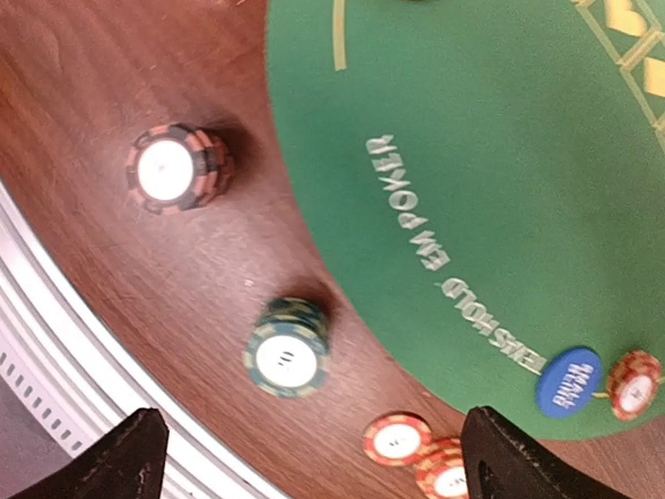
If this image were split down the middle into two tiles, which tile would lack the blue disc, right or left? left
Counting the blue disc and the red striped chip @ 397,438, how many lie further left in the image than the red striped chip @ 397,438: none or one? none
